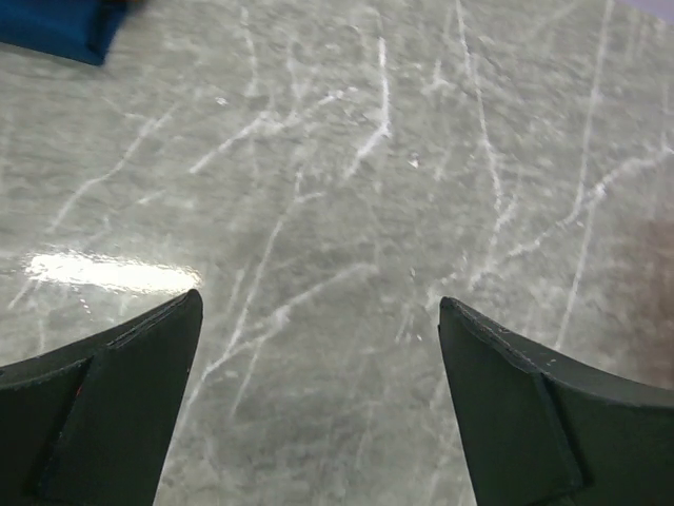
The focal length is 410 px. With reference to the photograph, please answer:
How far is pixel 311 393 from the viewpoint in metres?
0.315

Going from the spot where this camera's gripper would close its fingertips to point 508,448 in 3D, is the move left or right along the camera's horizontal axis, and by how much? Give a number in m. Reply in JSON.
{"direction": "right", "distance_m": 0.044}

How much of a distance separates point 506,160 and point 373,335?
0.757 ft

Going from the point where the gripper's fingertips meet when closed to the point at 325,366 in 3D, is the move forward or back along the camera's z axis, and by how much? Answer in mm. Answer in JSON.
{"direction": "forward", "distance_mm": 174}

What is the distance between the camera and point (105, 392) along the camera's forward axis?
3.50 inches

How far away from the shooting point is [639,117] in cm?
50.0

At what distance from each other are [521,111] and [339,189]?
23.5 cm

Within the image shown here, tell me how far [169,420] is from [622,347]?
464mm

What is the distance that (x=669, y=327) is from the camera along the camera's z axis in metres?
0.450

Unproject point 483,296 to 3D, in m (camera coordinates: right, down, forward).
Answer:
(0.137, 0.038, 0.380)

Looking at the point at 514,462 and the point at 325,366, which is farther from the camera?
the point at 325,366

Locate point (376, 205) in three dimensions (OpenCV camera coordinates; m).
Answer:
(0.036, -0.044, 0.362)

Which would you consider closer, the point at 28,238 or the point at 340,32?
the point at 28,238

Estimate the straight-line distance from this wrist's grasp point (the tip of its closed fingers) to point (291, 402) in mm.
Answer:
187

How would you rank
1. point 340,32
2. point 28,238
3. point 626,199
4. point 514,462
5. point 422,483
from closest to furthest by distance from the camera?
point 514,462 → point 28,238 → point 422,483 → point 340,32 → point 626,199

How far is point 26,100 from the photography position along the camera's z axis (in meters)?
0.289

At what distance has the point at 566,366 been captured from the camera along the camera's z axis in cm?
8.5

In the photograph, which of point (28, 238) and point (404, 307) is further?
point (404, 307)

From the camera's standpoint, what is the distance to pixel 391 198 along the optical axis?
0.368 metres

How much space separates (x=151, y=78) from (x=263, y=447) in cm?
29.3

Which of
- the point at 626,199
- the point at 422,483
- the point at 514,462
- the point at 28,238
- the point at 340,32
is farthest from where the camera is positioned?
the point at 626,199

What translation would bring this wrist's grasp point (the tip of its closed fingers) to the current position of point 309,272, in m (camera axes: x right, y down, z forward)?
(-0.015, -0.004, 0.183)

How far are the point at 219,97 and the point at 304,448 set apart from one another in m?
0.283

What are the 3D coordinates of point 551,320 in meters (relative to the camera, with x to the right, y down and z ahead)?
(0.211, 0.064, 0.400)

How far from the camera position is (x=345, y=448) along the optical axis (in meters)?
0.316

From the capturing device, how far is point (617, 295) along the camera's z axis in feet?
1.425
